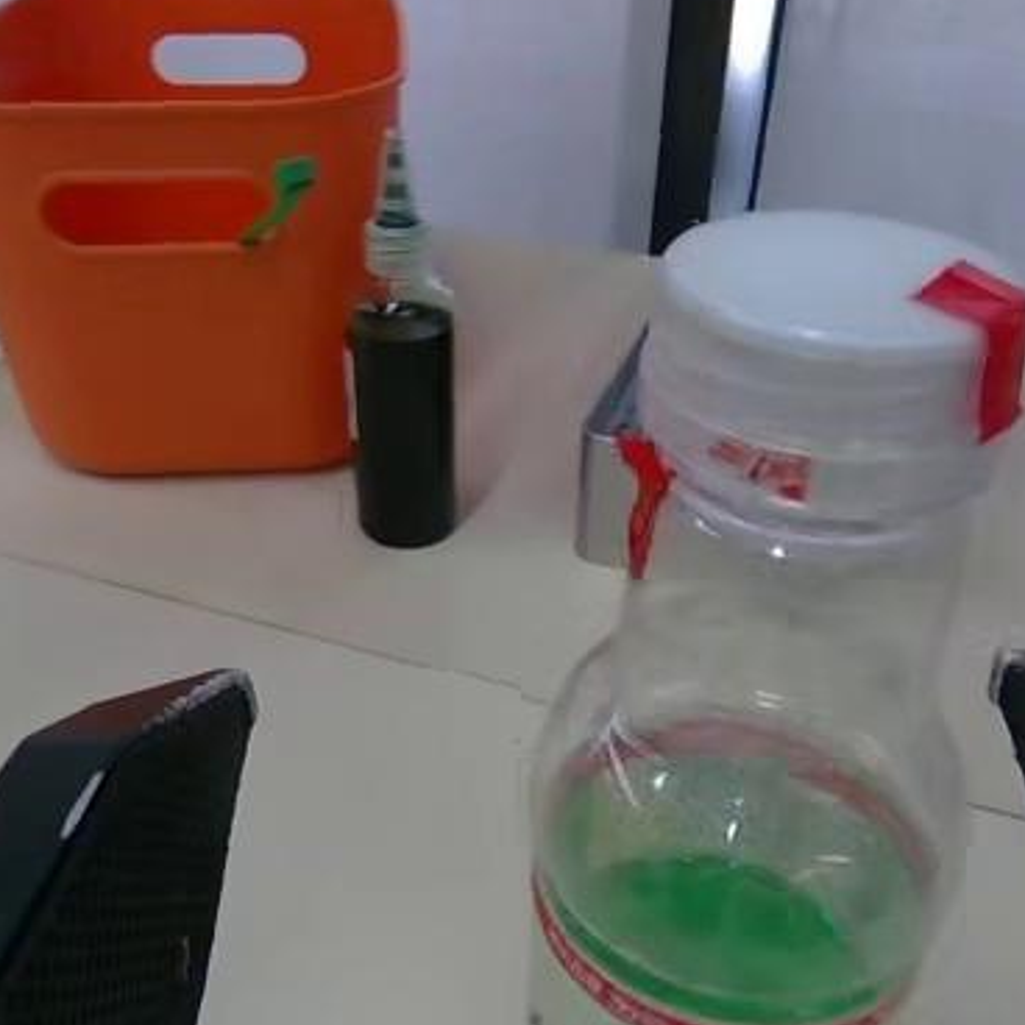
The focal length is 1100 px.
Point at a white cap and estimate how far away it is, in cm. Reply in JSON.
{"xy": [809, 394], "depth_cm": 9.8}
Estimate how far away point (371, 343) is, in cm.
36.4
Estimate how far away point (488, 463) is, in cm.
45.7
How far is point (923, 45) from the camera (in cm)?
69.4
